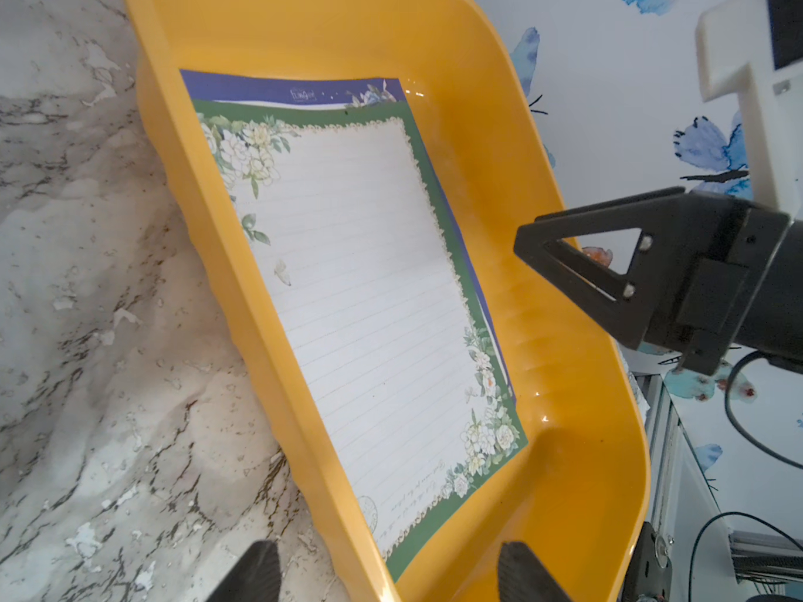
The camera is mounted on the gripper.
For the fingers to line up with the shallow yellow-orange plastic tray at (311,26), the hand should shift 3.8cm left.
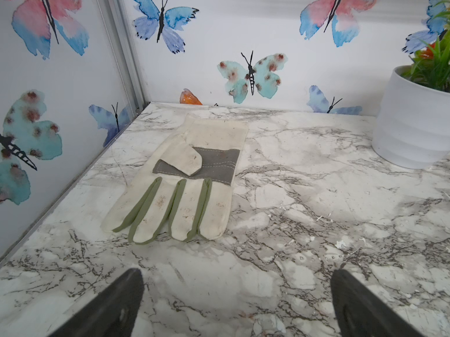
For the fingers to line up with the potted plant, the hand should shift 23.9cm right.
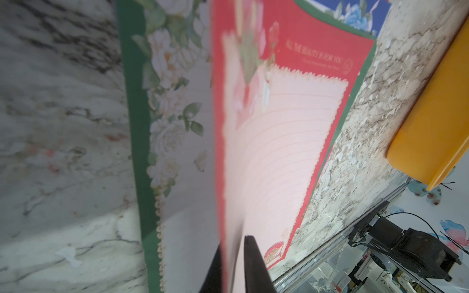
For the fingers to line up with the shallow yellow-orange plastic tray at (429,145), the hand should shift 28.7cm right.
